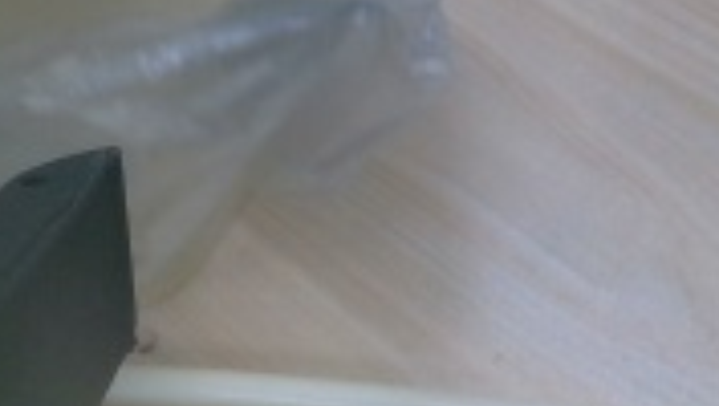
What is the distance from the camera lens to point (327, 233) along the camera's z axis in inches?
8.96

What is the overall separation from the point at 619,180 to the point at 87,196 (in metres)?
0.163

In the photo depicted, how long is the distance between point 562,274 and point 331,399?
0.207ft

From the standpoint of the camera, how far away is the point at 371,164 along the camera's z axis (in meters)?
0.234

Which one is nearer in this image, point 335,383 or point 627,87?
point 335,383

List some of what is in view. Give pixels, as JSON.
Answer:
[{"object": "bin wall", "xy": [188, 62]}]

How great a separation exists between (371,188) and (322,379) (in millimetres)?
51

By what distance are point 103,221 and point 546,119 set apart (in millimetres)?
161

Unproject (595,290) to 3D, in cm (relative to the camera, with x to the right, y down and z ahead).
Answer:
(5.6, 2.1, 21.2)

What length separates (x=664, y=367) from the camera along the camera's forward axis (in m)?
0.202

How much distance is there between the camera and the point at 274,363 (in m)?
0.215

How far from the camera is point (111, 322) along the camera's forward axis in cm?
9.7

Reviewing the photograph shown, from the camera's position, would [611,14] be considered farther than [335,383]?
Yes

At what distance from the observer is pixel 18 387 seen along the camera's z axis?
0.246ft

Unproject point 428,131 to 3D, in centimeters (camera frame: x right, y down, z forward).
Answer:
(1.9, -1.9, 23.6)

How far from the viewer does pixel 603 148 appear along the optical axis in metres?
0.228

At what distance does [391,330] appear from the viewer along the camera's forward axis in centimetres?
21.4
